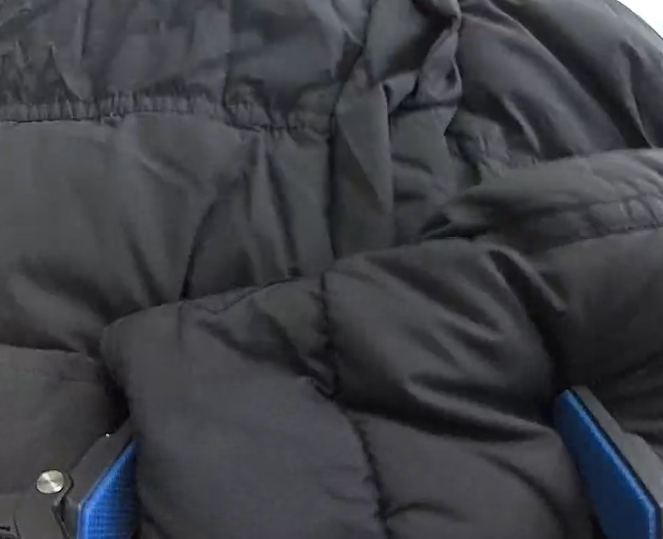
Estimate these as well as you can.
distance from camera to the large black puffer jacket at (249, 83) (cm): 13.5
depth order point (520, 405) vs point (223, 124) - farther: point (223, 124)
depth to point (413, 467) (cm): 8.0
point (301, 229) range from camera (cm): 11.7
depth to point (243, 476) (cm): 7.3
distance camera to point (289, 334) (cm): 9.2
